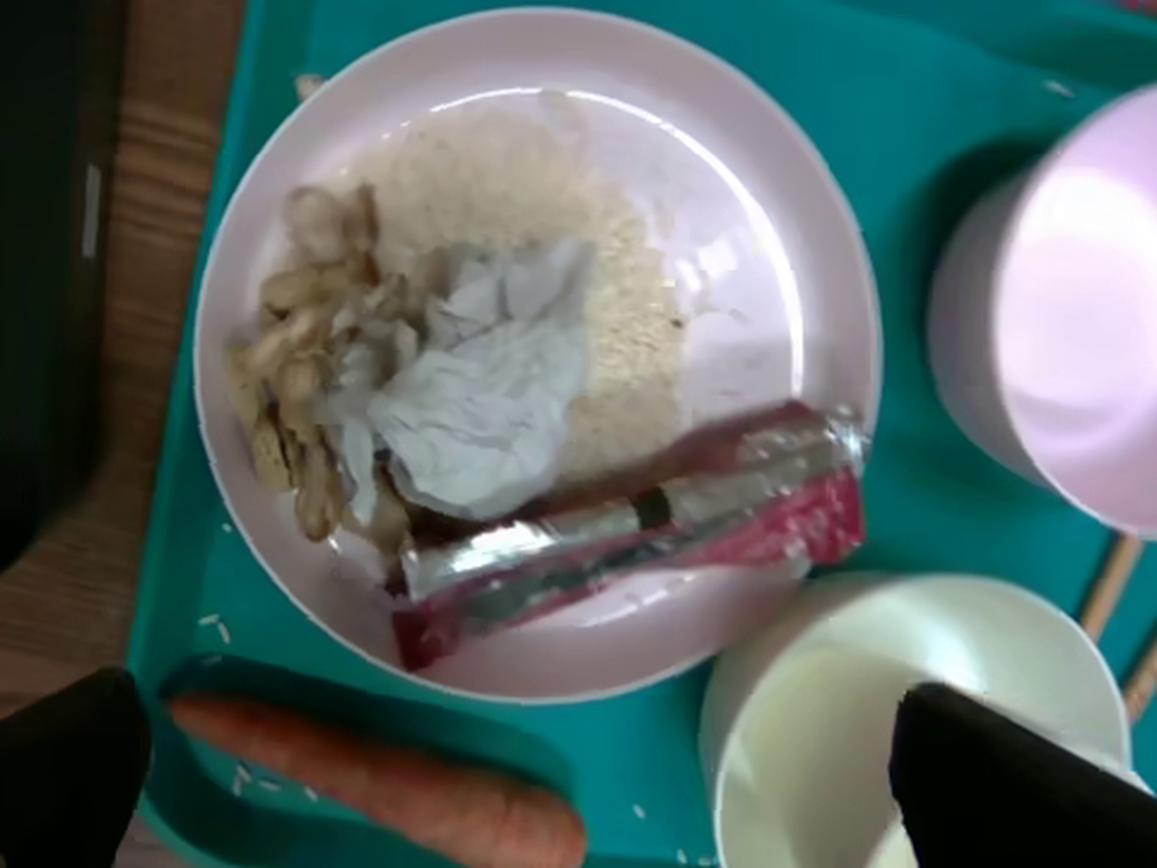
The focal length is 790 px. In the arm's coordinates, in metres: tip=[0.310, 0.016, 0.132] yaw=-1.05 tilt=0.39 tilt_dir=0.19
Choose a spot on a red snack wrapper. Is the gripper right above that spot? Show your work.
Red snack wrapper: pixel (642, 543)
Spot straight below the gripper: (470, 553)
Offset right in the picture ~ 0.042 m
Offset up in the picture ~ 0.000 m
Picture right, in the arm's axes = (cos(yaw), sin(yaw)) = (cos(-1.05), sin(-1.05)) = (0.498, -0.867)
Picture up, in the arm's axes = (-sin(yaw), cos(yaw)) = (0.867, 0.498)
Move = offset right * picture right + offset up * picture up = 0.042 * (0.498, -0.867) + 0.000 * (0.867, 0.498) = (0.021, -0.036) m
Goal = tip + move = (0.310, 0.016) + (0.021, -0.036) = (0.331, -0.020) m
Length of the move = sqrt(0.021**2 + (-0.036)**2) = 0.042 m
Lined up (within 0.02 m)? 0.042 >= 0.02, so no
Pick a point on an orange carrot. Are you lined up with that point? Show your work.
Orange carrot: pixel (379, 784)
Spot straight below the gripper: (470, 553)
Offset right in the picture ~ -0.023 m
Offset up in the picture ~ -0.076 m
Picture right, in the arm's axes = (cos(yaw), sin(yaw)) = (cos(-1.05), sin(-1.05)) = (0.498, -0.867)
Picture up, in the arm's axes = (-sin(yaw), cos(yaw)) = (0.867, 0.498)
Move = offset right * picture right + offset up * picture up = -0.023 * (0.498, -0.867) + (-0.076) * (0.867, 0.498) = (-0.077, -0.018) m
Goal = tip + move = (0.310, 0.016) + (-0.077, -0.018) = (0.233, -0.002) m
Length of the move = sqrt((-0.077)**2 + (-0.018)**2) = 0.079 m
Lined up (within 0.02 m)? 0.079 >= 0.02, so no
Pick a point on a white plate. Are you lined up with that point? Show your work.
White plate: pixel (811, 268)
Spot straight below the gripper: (470, 553)
Offset right in the picture ~ 0.101 m
Offset up in the picture ~ 0.071 m
Picture right, in the arm's axes = (cos(yaw), sin(yaw)) = (cos(-1.05), sin(-1.05)) = (0.498, -0.867)
Picture up, in the arm's axes = (-sin(yaw), cos(yaw)) = (0.867, 0.498)
Move = offset right * picture right + offset up * picture up = 0.101 * (0.498, -0.867) + 0.071 * (0.867, 0.498) = (0.112, -0.052) m
Goal = tip + move = (0.310, 0.016) + (0.112, -0.052) = (0.422, -0.036) m
Length of the move = sqrt(0.112**2 + (-0.052)**2) = 0.123 m
Lined up (within 0.02 m)? 0.123 >= 0.02, so no
